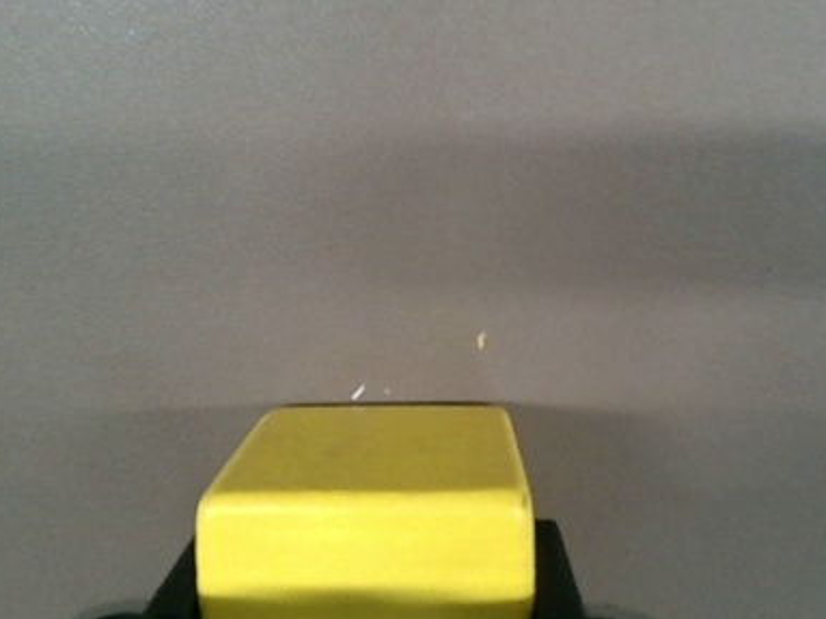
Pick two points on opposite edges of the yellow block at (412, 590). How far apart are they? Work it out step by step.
Real span ≈ 4.9 cm
Edges: (199, 590), (533, 590)
Span in pixels = 533 − 199 = 334 px
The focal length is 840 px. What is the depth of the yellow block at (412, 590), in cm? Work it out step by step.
Distance from the camera = focal length × real span / span in pixels = 840 × 4.9 / 334 = 12.3 cm
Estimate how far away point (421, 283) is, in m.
0.17
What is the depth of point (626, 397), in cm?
17.5
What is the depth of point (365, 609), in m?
0.12
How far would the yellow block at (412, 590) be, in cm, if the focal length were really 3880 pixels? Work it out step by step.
Distance from the camera = focal length × real span / span in pixels = 3880 × 4.9 / 334 = 56.9 cm
